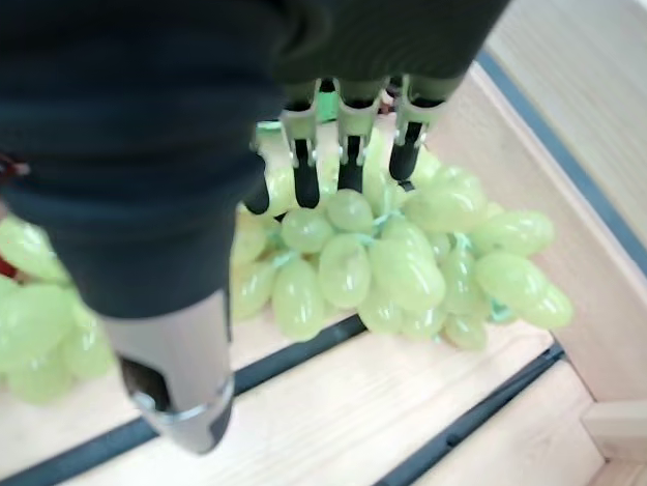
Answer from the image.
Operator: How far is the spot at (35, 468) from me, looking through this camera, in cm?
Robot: I'd say 11.6 cm.
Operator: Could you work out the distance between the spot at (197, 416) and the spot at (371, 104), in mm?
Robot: Approximately 126 mm.
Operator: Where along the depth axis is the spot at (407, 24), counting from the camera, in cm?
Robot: Depth: 6.5 cm.
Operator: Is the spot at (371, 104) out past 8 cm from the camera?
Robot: Yes
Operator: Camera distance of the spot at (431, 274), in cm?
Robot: Around 14.1 cm.
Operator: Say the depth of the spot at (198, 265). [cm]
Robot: It's about 5.3 cm away.
